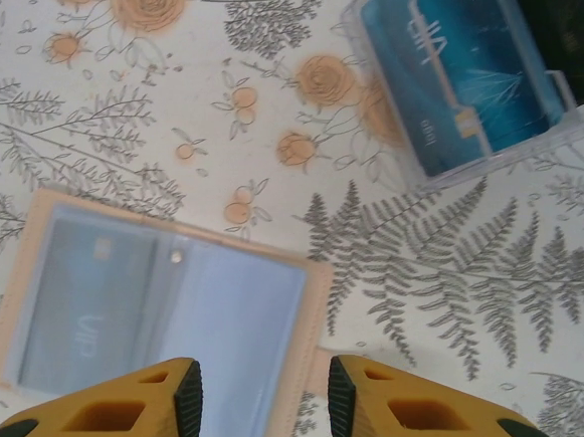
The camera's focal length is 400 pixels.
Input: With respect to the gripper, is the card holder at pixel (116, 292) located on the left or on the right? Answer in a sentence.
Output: For alignment with the card holder at pixel (116, 292), the direction of travel is left.
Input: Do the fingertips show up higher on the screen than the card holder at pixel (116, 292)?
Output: Nope.
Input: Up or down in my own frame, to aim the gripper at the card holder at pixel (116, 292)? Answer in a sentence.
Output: To aim directly at the card holder at pixel (116, 292), the end effector must shift, in its own frame, down.
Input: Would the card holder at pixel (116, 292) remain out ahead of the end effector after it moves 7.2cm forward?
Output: yep
